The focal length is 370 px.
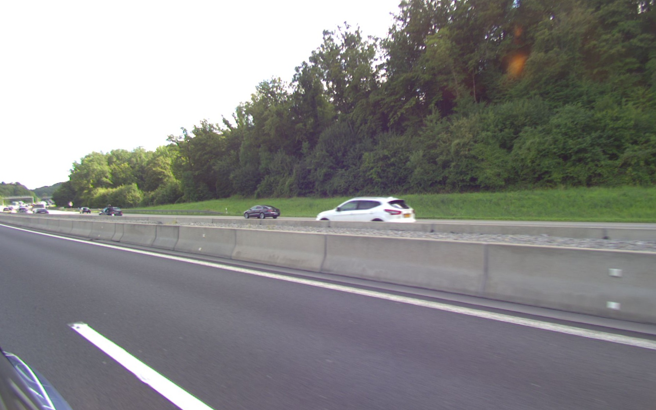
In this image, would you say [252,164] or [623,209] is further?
[252,164]

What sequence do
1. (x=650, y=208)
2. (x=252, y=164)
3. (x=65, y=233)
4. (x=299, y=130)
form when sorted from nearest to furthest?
(x=65, y=233) < (x=650, y=208) < (x=299, y=130) < (x=252, y=164)

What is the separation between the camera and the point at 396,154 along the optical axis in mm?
49335

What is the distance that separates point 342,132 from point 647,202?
38.5 meters

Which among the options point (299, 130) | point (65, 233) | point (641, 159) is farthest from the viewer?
point (299, 130)

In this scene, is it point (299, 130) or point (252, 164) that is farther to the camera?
point (252, 164)

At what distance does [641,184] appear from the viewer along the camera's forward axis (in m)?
32.0

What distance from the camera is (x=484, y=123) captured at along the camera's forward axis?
1653 inches

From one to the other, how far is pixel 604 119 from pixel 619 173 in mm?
5289

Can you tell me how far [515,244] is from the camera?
6.48 meters

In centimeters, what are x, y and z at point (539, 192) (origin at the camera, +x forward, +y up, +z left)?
(3390, 114, -1958)

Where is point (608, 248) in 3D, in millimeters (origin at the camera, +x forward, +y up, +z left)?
(5823, -668, -4468)

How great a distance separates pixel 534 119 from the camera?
130 ft

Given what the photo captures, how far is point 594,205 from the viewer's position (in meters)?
27.4

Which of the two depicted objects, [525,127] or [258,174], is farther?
[258,174]

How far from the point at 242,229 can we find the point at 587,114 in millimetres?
38692

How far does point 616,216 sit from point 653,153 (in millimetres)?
12981

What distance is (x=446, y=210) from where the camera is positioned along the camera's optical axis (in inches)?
470

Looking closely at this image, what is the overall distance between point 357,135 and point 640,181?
129ft

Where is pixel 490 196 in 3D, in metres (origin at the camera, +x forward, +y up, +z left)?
(35.28, 0.79, -15.67)

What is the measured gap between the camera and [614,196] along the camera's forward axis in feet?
91.2

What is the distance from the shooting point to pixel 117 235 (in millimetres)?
17025

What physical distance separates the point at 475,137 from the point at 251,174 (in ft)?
146
